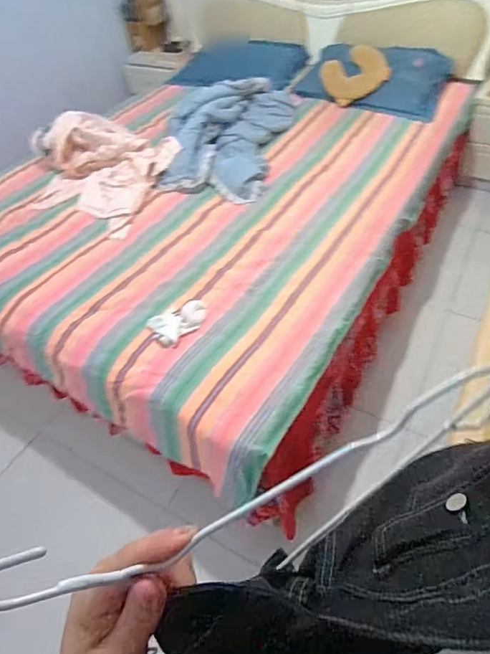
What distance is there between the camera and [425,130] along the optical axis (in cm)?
186.6

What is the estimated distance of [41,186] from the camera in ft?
5.954

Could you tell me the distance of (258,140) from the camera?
190.7 cm

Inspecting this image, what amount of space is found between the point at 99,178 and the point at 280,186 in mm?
765

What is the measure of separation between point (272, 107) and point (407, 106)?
2.081 ft

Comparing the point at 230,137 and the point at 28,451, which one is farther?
the point at 230,137

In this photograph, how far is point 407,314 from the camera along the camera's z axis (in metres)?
1.934

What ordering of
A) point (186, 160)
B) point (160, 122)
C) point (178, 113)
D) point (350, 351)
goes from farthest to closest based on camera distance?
point (160, 122), point (178, 113), point (186, 160), point (350, 351)

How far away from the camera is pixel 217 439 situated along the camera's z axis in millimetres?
1045

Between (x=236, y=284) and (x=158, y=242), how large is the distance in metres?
0.409

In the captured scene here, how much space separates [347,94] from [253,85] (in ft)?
1.662

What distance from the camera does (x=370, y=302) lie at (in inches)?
57.19

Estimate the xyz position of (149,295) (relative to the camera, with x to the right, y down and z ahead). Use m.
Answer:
(-0.292, -0.102, 1.344)

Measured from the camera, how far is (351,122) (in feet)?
6.741

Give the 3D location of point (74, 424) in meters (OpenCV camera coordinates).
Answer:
(-0.625, 0.353, 1.656)

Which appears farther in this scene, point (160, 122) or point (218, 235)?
point (160, 122)

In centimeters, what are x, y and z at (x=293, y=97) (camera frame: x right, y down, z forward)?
(24.3, -114.7, 207.0)

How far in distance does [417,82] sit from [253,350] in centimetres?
164.2

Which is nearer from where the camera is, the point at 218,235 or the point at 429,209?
the point at 218,235

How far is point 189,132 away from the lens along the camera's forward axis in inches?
70.68

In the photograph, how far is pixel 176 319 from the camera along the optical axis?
1.208m

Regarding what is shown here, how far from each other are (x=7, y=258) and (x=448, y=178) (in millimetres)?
1924

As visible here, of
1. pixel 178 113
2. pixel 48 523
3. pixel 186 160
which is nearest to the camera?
pixel 48 523
